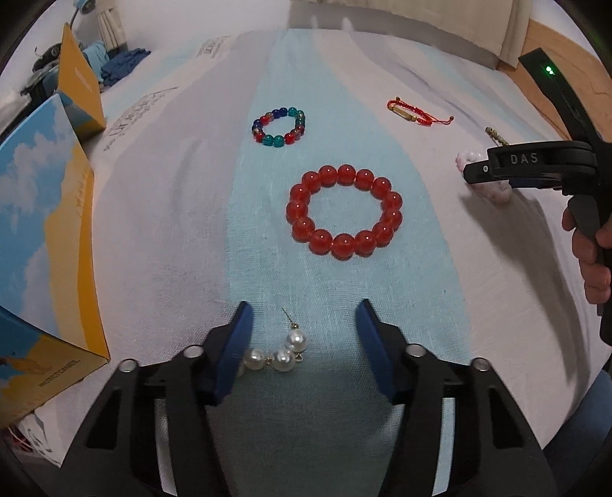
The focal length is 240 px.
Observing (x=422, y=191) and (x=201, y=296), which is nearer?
(x=201, y=296)

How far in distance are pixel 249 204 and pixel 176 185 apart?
0.225ft

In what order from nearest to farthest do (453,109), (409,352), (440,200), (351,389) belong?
(409,352), (351,389), (440,200), (453,109)

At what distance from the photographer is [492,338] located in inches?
4.15

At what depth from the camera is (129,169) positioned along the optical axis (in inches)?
6.89

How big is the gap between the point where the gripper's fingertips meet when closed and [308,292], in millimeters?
15

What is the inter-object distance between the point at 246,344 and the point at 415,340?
8.7 centimetres

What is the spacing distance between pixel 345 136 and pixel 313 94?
5.00 inches

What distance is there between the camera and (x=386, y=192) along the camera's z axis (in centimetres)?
15.3

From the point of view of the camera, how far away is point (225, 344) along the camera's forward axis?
8.1 centimetres

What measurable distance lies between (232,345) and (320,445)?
0.210 ft

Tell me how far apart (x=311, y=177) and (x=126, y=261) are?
141mm

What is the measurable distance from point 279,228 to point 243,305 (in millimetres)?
54

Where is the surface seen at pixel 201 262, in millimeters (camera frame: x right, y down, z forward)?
(-60, 7, 128)

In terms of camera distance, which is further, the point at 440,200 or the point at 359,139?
the point at 359,139

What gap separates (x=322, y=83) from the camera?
0.999ft

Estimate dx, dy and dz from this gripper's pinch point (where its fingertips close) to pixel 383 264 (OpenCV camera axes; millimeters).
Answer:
(47, -27, 2)

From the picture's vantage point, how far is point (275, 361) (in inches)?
4.01

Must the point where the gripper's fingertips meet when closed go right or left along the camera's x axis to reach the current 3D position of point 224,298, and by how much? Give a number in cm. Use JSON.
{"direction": "left", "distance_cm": 4.2}

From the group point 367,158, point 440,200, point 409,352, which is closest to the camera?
point 409,352

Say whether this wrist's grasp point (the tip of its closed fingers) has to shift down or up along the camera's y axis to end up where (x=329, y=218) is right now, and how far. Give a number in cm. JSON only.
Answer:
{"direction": "up", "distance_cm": 5.5}

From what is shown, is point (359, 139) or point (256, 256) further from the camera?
point (359, 139)

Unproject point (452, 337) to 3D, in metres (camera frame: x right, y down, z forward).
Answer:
(0.085, 0.049, 0.108)

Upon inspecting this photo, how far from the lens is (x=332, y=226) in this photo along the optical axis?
14.5cm

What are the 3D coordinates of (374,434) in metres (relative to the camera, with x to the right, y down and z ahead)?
(0.034, 0.088, 0.083)

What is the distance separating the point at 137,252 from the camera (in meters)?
0.129

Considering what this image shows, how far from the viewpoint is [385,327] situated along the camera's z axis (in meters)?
0.093
